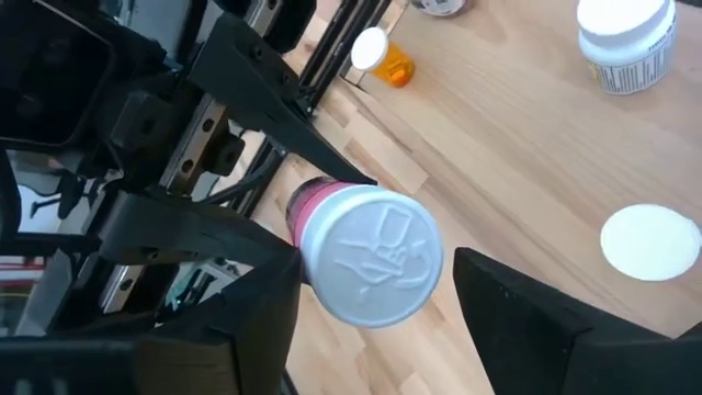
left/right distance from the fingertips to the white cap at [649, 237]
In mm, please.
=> Right 168 mm
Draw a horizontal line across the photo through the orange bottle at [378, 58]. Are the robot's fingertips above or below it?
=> Below
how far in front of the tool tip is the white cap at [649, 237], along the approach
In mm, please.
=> 92 mm
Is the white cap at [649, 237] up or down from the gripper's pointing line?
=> Down
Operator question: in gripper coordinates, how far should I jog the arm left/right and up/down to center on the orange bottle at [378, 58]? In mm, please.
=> Right 22 mm, then up 63 mm
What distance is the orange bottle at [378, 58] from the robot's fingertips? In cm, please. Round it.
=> 31 cm
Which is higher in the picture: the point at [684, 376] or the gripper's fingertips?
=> The gripper's fingertips
